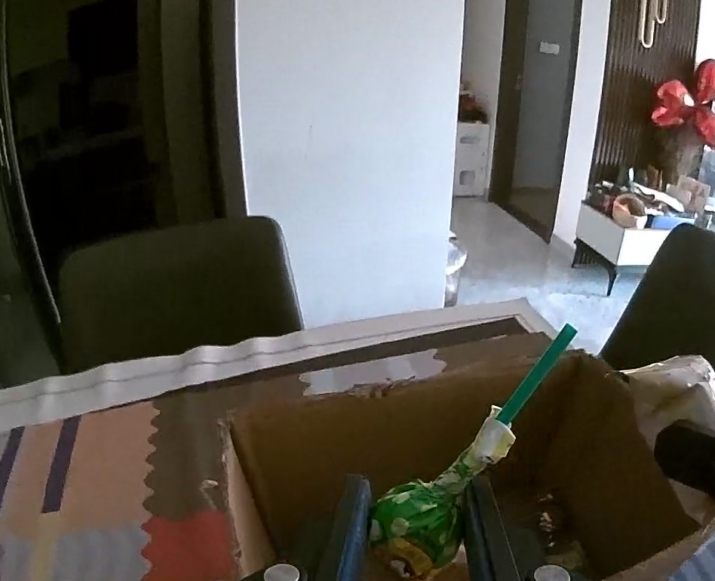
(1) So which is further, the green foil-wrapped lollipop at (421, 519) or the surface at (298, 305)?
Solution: It would be the surface at (298, 305).
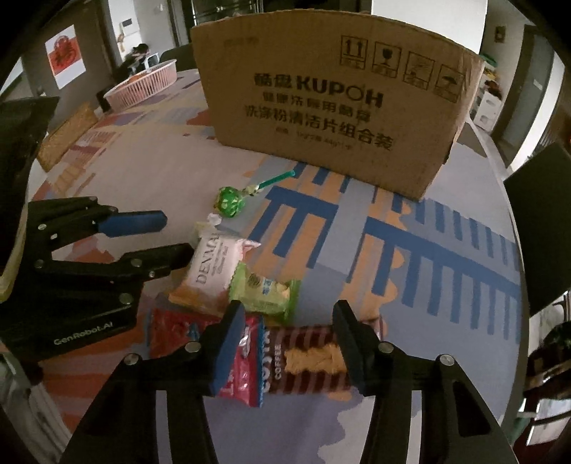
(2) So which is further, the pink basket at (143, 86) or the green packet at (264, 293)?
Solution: It would be the pink basket.
